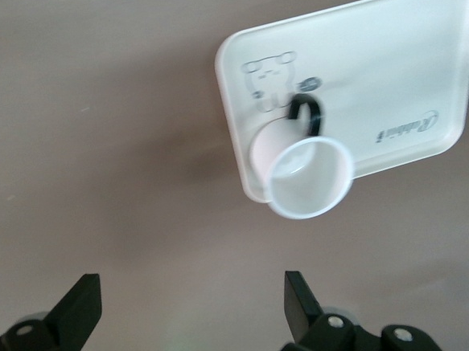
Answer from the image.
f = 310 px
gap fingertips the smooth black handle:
23 centimetres
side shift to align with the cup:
13 centimetres to the right
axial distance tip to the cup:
25 centimetres
